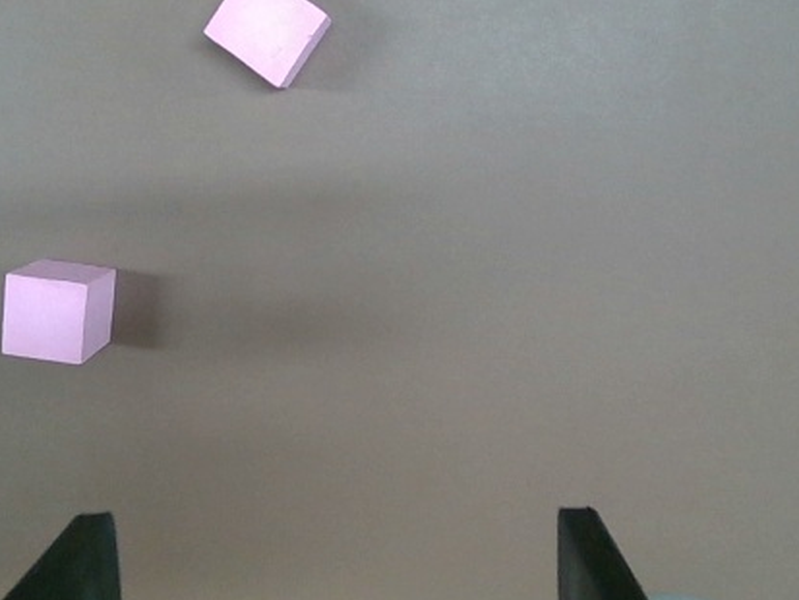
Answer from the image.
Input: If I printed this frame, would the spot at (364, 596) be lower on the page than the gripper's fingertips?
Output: yes
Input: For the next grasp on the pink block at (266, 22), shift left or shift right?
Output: left
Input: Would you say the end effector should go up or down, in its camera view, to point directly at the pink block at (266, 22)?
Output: up
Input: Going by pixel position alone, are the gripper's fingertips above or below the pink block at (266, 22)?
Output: below
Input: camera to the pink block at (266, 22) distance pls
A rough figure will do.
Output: about 52cm
